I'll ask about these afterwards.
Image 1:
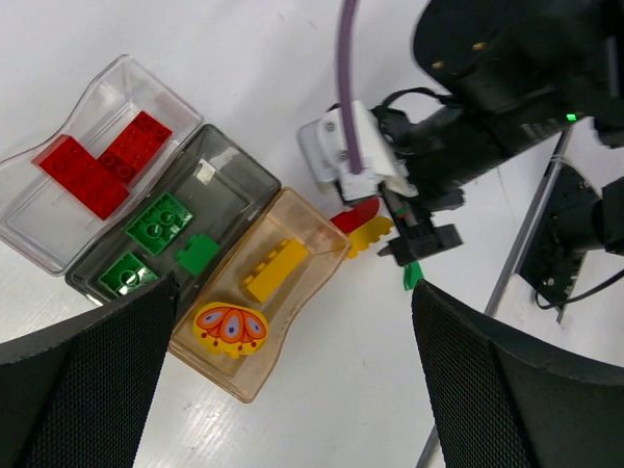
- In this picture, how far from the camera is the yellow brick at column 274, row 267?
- roughly 36.2 cm
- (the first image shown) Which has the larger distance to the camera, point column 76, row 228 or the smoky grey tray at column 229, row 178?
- the smoky grey tray at column 229, row 178
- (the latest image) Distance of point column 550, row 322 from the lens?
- roughly 52.9 cm
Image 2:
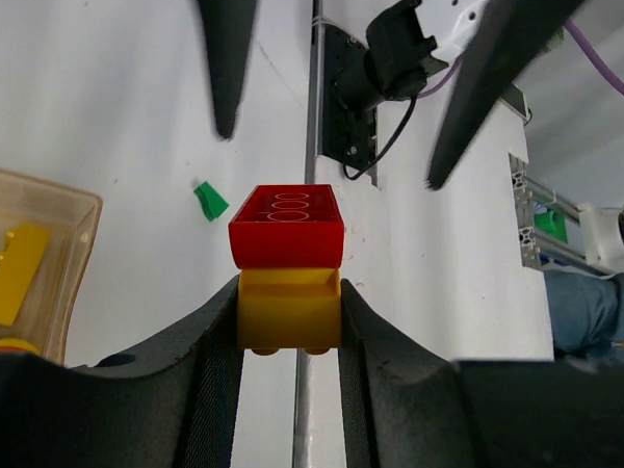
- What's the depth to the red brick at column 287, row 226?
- roughly 10.9 cm
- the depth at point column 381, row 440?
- roughly 6.1 cm
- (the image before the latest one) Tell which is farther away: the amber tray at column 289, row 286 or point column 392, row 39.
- point column 392, row 39
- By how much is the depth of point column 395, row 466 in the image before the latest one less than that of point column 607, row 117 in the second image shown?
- 80.1 cm
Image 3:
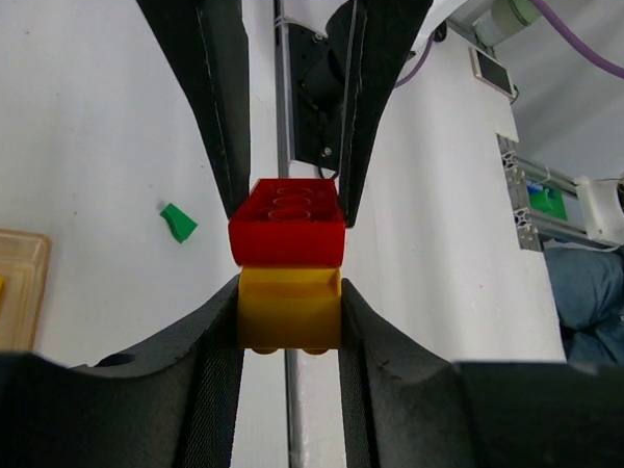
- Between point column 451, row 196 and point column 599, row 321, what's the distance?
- roughly 54.3 cm
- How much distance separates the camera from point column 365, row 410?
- roughly 7.1 cm
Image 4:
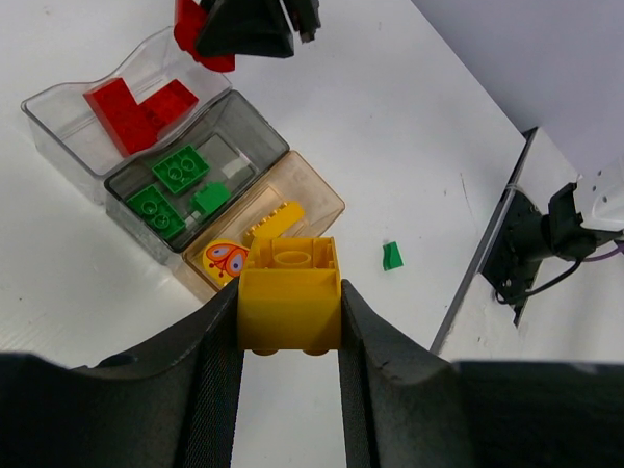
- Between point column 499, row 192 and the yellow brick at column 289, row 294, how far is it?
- roughly 64.1 cm
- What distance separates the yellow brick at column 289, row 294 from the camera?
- roughly 12.0 cm
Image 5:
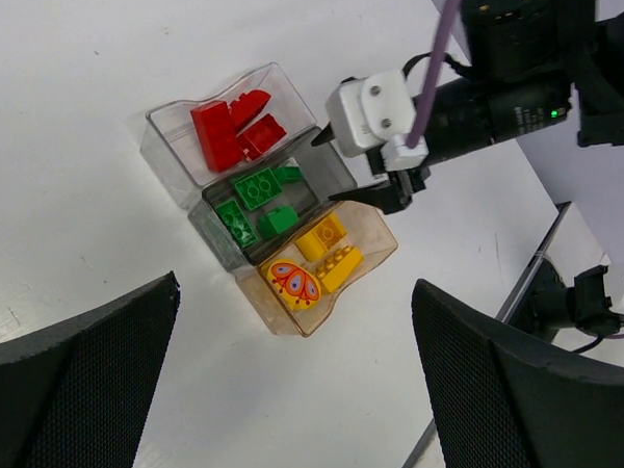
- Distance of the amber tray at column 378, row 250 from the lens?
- roughly 47.4 cm
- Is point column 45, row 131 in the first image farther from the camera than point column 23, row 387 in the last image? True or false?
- true
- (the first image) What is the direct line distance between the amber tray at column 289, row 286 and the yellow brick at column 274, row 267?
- roughly 4.6 cm
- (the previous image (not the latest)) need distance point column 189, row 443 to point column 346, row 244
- roughly 42.0 cm
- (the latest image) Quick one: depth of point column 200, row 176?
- roughly 42.1 cm
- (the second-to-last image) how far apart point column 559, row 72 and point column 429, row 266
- roughly 45.3 cm
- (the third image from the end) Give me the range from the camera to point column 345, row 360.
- roughly 10.9 cm
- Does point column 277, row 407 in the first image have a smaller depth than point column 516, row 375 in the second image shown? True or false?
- false
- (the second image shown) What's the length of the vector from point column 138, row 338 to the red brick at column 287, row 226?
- roughly 26.5 cm
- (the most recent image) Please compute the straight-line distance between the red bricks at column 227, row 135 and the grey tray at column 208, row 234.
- roughly 10.1 cm
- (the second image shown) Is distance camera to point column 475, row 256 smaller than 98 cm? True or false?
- true
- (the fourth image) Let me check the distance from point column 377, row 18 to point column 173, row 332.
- roughly 67.6 cm
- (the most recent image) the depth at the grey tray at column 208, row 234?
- roughly 38.9 cm
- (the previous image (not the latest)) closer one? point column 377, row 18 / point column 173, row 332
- point column 173, row 332
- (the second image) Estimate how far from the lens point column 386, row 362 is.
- roughly 7.5 cm
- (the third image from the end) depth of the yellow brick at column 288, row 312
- roughly 11.8 cm
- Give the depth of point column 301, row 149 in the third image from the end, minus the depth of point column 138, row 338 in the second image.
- 15.4 cm
